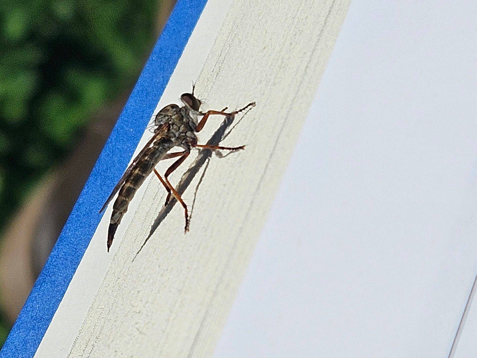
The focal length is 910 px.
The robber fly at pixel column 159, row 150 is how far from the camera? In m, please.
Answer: Approximately 0.099 metres.
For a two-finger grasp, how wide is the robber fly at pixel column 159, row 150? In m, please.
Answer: 0.009 metres or so.
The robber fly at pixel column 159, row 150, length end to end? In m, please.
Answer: 0.022 metres.
